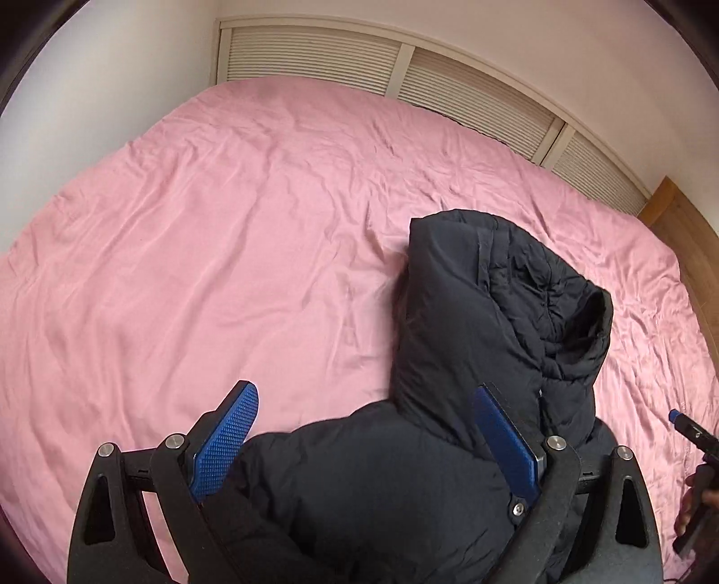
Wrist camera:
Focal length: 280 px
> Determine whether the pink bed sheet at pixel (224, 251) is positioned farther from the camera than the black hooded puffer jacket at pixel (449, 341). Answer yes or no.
Yes
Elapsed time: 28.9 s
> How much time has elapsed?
28.9 s
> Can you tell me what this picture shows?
A black puffer jacket lies on a bed covered with a pink sheet, with a gripper's two blue-padded fingers in front of it.
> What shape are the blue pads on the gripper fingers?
Long and roughly rectangular
